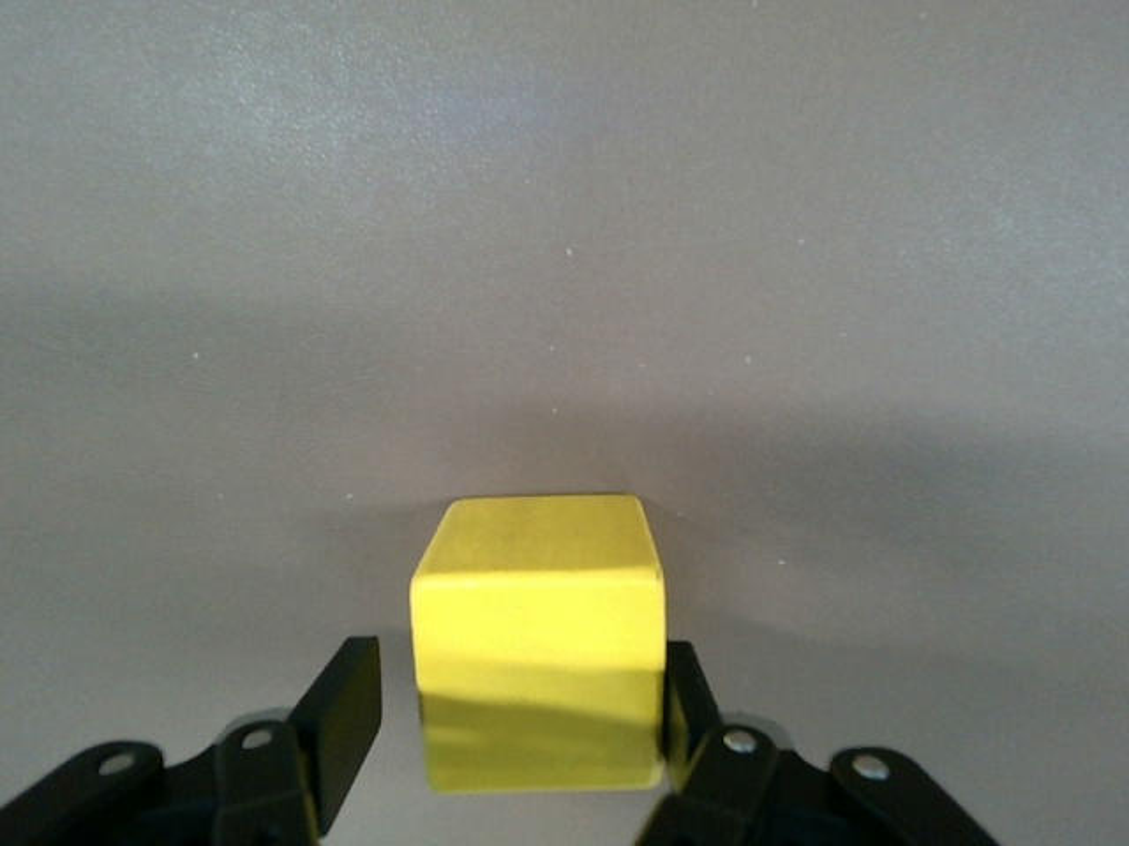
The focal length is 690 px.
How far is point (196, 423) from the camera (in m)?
0.18
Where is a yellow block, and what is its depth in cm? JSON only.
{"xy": [542, 644], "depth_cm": 13.2}
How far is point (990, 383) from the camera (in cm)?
16.6
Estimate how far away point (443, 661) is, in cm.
13.3
